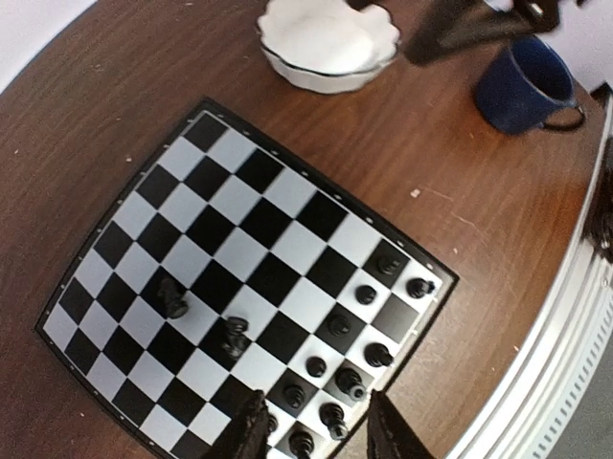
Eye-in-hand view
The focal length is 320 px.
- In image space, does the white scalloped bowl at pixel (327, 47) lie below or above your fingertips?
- Above.
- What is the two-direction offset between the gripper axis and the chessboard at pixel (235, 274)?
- Left by 64 millimeters, down by 38 millimeters.
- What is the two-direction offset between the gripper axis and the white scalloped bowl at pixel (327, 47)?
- Right by 8 millimeters, up by 148 millimeters.
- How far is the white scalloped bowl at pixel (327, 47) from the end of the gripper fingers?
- 329 millimeters.
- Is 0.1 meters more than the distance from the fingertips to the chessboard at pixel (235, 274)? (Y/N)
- N.
